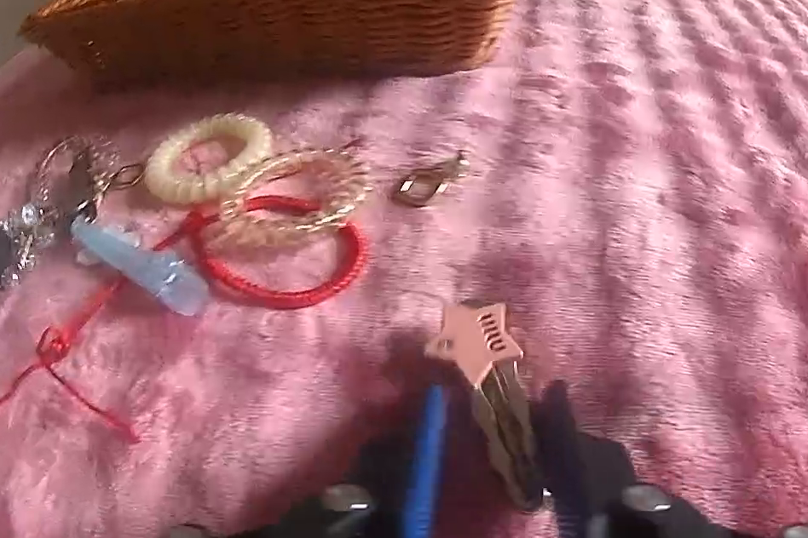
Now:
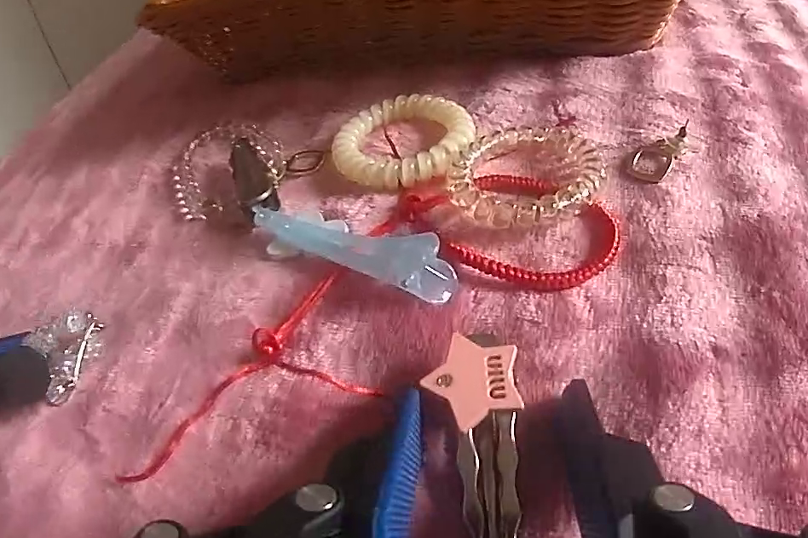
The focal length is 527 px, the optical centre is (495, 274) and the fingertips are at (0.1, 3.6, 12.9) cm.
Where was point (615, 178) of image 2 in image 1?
[382, 200]
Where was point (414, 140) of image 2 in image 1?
[219, 158]
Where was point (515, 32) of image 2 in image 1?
[338, 52]
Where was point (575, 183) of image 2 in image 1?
[330, 206]
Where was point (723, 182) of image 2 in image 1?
[494, 207]
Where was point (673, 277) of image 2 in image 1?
[407, 304]
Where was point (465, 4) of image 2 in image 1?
[288, 25]
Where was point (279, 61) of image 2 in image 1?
[141, 73]
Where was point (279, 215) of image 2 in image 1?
[91, 226]
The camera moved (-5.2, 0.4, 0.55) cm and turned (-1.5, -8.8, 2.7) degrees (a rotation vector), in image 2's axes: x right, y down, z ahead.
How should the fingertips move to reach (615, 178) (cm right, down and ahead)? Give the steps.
Match in image 1: (382, 200)
Lens distortion: small
Corrected for the turn = (382, 200) rotated by (1.5, 8.8, -2.7) degrees = (461, 191)
Shift in x = 461 − 615 = -154 px
Pixels from centre = 461 − 495 = -34 px
Depth = (focal length × move right − pixels from centre × move ahead) / shift = (527 × (-5.2) − (-34) × 0.55) / (-154) = (-2740.4 − (-18.7)) / (-154) = -2721.7 / (-154) = 17.7 cm
Right of the camera ≈ 4.2 cm
Down from the camera ≈ -3.3 cm
Offset = (right, down, depth) − fingertips = (4.2, -3.3, 17.7) − (0.1, 3.6, 12.9) = (4.1, -6.9, 4.8) cm
Between the fingers? no
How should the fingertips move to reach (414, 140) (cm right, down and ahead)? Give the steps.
Match in image 1: (219, 158)
Lens distortion: too large to triangulate
Estimated depth ≈ 19.5 cm
Right of the camera ≈ -3.1 cm
Down from the camera ≈ -5.1 cm
Offset = (right, down, depth) − fingertips = (-3.1, -5.1, 19.5) − (0.1, 3.6, 12.9) = (-3.2, -8.7, 6.6) cm
Between the fingers? no
